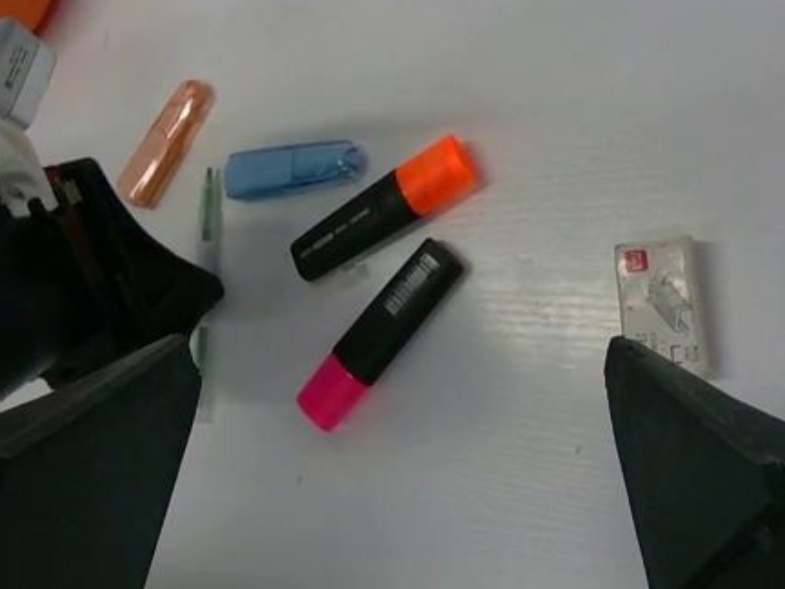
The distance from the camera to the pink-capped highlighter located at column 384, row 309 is 0.333 m.
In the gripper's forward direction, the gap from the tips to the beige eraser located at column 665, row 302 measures 0.083 m.
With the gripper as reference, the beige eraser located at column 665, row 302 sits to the right.
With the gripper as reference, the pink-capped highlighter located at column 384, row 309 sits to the left.
